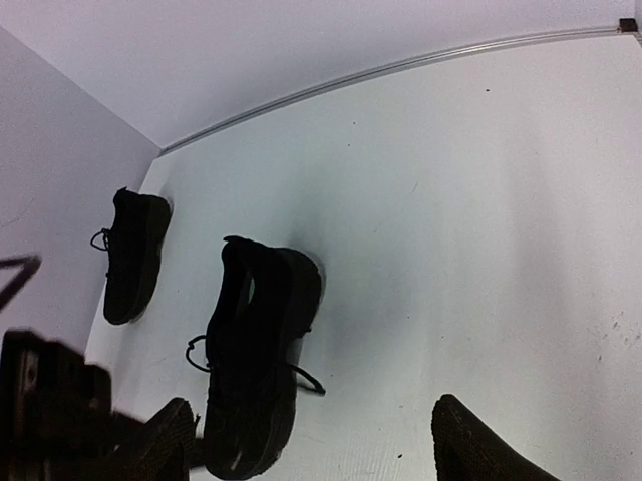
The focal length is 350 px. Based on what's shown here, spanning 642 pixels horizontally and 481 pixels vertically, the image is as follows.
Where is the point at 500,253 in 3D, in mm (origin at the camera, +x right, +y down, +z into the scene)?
(186, 12, 311)

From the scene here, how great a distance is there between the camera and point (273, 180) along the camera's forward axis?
0.545 m

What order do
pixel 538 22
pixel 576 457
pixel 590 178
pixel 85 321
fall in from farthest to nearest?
pixel 85 321, pixel 538 22, pixel 590 178, pixel 576 457

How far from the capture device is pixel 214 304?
19.60 inches

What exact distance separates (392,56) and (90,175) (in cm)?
76.1

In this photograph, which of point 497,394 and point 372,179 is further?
point 372,179

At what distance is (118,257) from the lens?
585 millimetres

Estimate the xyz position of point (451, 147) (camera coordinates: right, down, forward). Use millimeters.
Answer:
(170, -115, 393)

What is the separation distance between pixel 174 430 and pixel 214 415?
0.946 ft

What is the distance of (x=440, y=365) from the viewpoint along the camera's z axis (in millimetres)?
298

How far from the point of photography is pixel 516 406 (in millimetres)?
243

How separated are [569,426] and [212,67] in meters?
0.787

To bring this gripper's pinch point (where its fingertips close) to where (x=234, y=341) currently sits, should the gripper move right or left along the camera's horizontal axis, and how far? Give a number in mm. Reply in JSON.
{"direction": "left", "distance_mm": 82}

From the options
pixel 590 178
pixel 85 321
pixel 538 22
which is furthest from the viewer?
pixel 85 321

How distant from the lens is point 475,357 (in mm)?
283

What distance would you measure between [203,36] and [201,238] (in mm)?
386

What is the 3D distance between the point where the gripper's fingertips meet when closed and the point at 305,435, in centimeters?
29.0

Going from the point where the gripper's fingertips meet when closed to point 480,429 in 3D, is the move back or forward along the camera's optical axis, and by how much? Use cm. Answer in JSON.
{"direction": "back", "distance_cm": 2.4}

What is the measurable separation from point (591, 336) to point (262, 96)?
702 mm

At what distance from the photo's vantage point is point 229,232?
54.9cm

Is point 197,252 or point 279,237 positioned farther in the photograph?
point 197,252

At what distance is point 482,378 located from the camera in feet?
0.892

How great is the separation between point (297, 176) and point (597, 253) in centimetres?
41.3

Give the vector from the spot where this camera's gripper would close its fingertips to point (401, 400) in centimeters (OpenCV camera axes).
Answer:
(8.3, 10.2, 20.8)

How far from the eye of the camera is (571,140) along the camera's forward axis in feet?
1.007

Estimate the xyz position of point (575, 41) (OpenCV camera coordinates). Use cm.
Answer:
(38.3, -29.2, 34.5)

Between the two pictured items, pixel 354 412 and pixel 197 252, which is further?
pixel 197 252
